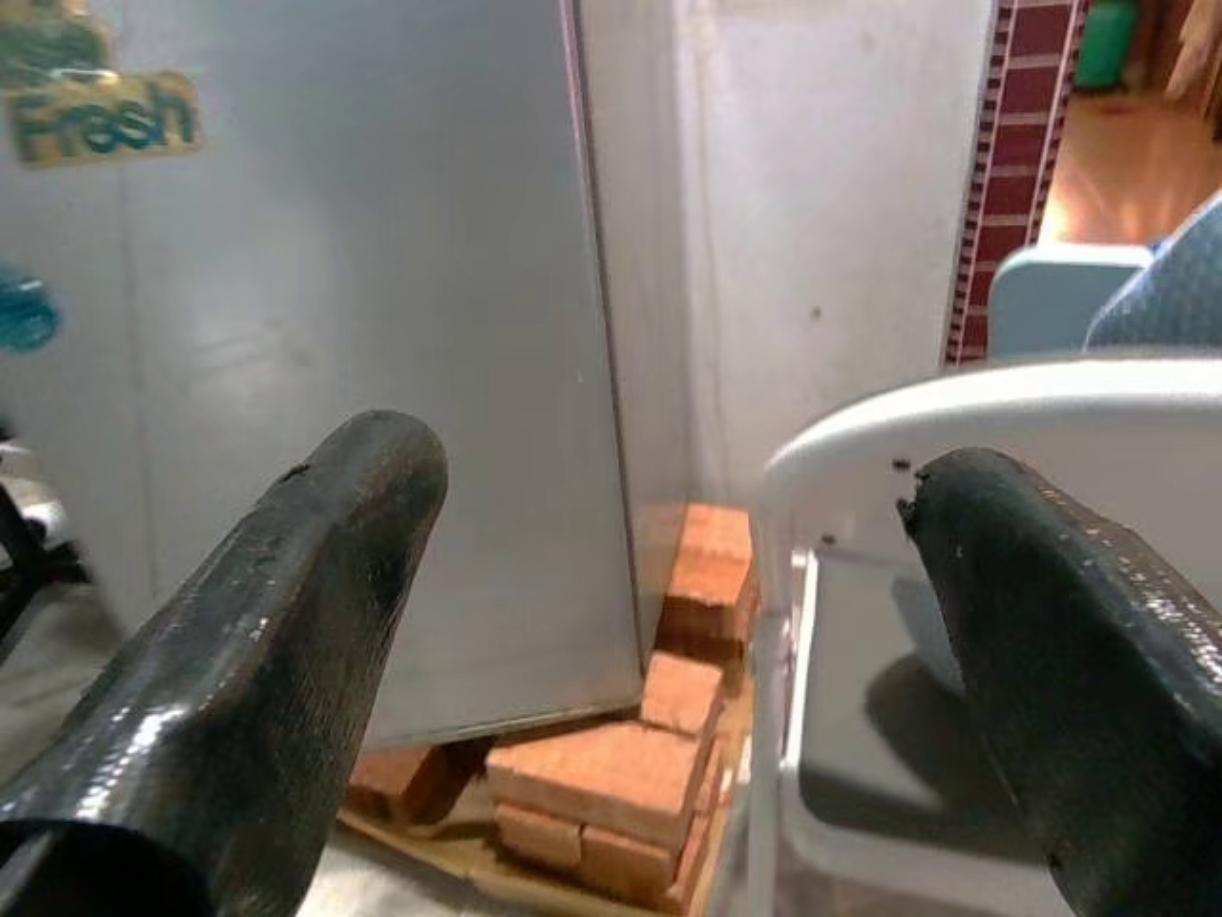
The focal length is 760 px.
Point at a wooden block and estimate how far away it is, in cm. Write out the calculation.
Pixel: (537, 835)
Endpoints: (499, 827), (582, 850)
Size in the image = √((582 − 499)² + (850 − 827)²) = 86 px
True size ≈ 9.2 cm
Depth = focal length × true size ÷ size in the image = 760 × 9.2 ÷ 86 = 81.3 cm
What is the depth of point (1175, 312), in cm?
27.7
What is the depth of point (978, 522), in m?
0.087
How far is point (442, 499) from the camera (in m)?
0.105
